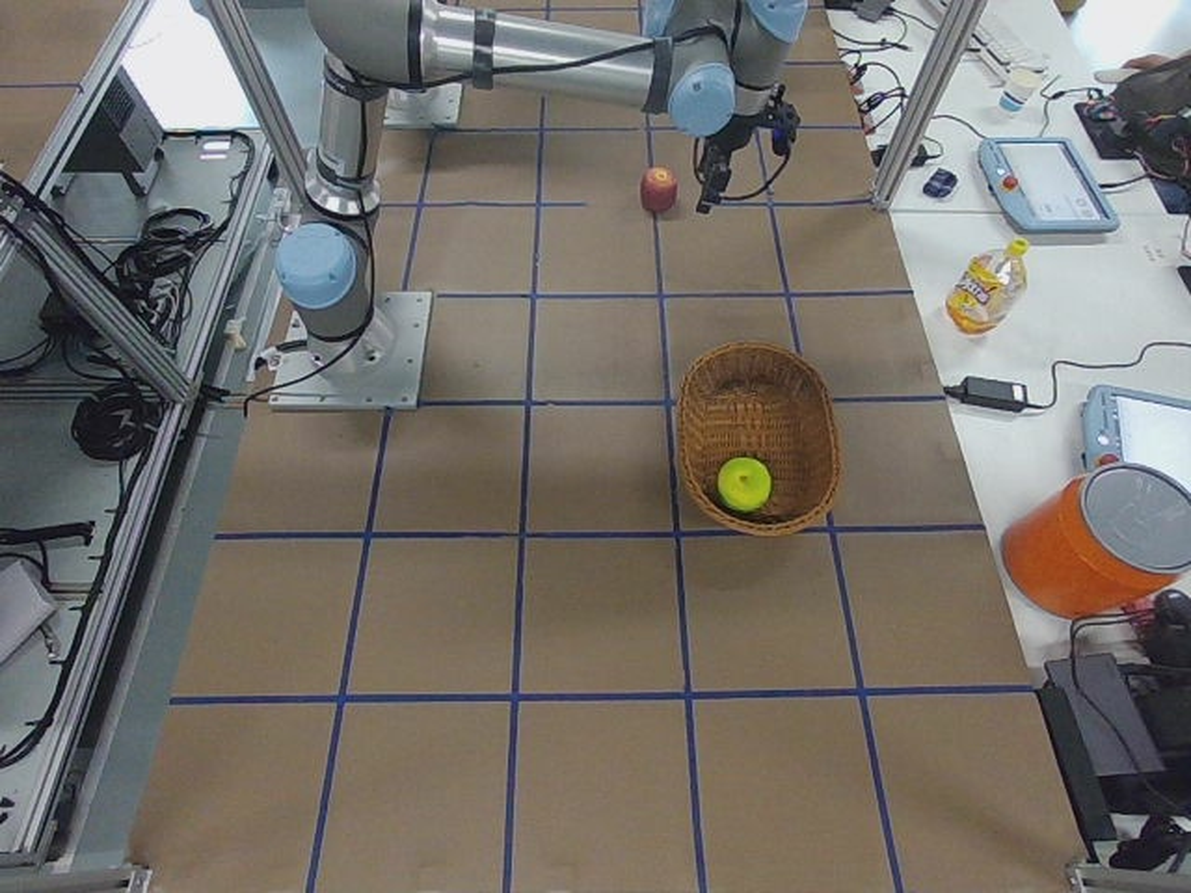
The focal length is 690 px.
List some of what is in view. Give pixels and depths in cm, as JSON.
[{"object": "green apple", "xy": [745, 484], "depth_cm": 101.0}, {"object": "paper cup", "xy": [1024, 80], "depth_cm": 163.2}, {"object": "orange cylindrical container", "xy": [1102, 538], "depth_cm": 92.0}, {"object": "orange juice bottle", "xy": [990, 279], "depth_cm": 126.4}, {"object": "aluminium frame post", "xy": [955, 39], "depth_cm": 110.2}, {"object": "dark blue checkered pouch", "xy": [940, 183], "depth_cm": 152.0}]
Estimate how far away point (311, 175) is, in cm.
106.5
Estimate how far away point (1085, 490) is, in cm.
95.5
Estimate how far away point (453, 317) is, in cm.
127.6
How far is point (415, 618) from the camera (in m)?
1.00
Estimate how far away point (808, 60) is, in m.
1.67
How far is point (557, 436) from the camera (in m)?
1.15
